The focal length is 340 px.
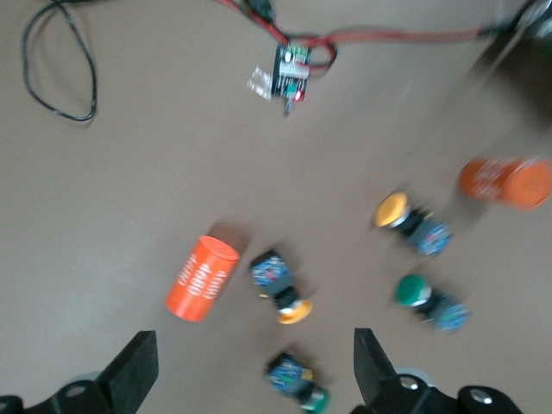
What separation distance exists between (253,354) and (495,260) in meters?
0.317

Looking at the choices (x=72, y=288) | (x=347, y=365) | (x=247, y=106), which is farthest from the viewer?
(x=347, y=365)

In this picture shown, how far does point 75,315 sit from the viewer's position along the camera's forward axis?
1.252ft

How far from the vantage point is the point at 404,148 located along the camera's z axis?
37.3cm

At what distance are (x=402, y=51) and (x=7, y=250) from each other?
1.575 ft

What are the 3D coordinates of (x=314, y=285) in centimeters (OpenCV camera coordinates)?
(4.2, 8.8, 39.5)

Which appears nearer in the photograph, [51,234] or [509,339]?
[51,234]

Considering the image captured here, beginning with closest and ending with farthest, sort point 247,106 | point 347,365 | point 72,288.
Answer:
point 247,106, point 72,288, point 347,365

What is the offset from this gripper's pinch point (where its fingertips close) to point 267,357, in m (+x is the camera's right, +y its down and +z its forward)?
(-0.003, 0.118, 0.244)

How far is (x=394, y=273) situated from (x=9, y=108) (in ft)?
1.494

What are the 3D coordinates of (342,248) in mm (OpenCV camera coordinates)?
(74, 44, 389)

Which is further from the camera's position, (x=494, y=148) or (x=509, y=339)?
(x=509, y=339)

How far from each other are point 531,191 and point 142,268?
405 mm

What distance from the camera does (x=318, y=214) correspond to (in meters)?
0.380

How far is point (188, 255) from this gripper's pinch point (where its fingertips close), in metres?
0.234

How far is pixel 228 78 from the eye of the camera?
34.7 centimetres

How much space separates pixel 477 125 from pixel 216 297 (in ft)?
1.171

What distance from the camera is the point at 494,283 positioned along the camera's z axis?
0.409 m

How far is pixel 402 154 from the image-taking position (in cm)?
37.4

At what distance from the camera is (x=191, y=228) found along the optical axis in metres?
0.374

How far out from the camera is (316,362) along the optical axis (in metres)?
0.414

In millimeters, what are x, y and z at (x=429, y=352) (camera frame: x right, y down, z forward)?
(190, 180, 420)

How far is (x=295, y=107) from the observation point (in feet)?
1.170

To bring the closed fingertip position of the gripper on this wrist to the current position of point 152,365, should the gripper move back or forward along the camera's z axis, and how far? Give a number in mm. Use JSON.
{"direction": "back", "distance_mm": 20}

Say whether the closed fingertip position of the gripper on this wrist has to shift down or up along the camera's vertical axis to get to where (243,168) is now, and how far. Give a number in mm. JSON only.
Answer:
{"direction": "up", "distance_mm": 108}

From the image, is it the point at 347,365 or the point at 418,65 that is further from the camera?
the point at 347,365

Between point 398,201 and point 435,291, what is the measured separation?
0.128 metres
